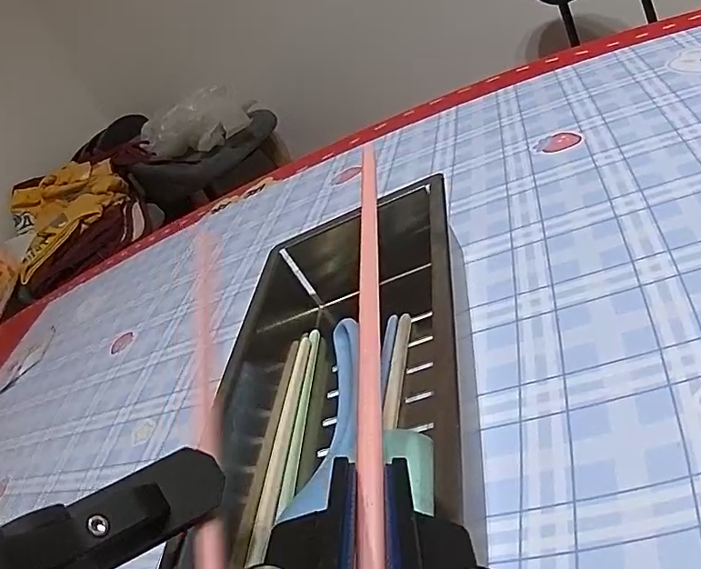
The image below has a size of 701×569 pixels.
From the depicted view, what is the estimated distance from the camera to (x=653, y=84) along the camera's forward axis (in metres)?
0.311

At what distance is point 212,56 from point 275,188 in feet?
2.868

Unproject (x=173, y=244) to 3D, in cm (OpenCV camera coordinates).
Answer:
(-18.1, -4.2, 55.4)

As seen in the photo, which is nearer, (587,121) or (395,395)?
(395,395)

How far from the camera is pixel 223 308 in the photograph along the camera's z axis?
0.368 meters

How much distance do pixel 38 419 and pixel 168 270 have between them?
0.180 m

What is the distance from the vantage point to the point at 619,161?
26.3 centimetres

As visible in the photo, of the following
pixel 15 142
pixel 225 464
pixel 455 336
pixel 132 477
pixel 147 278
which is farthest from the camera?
pixel 15 142

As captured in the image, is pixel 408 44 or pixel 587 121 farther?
pixel 408 44

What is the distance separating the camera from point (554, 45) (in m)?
1.071

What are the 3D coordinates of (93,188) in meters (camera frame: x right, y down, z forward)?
(-0.504, -0.195, 1.008)

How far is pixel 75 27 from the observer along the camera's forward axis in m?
1.211

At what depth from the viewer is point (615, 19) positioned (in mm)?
964

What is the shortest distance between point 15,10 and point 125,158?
614mm

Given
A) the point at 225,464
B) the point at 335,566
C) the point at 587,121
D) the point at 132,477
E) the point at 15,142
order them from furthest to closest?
1. the point at 15,142
2. the point at 587,121
3. the point at 225,464
4. the point at 132,477
5. the point at 335,566

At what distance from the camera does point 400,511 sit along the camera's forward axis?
0.320 feet

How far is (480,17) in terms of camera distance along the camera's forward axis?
1068mm

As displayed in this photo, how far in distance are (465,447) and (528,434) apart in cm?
3.7

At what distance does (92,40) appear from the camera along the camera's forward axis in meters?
1.227

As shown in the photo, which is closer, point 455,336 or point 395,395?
point 455,336

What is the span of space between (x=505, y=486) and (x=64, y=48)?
59.78 inches

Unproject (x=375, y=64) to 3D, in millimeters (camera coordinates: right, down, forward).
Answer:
(52, -489, 1174)

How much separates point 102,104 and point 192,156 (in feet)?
1.580
